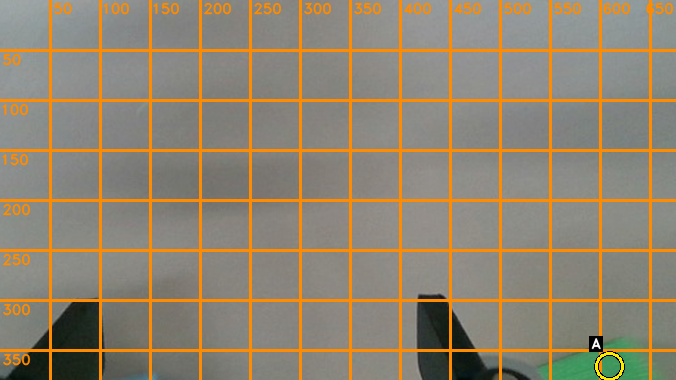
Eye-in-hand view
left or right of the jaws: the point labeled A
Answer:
Right
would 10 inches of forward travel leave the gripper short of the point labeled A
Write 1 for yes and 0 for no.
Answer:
0
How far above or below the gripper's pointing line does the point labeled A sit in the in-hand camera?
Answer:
4.1 inches down
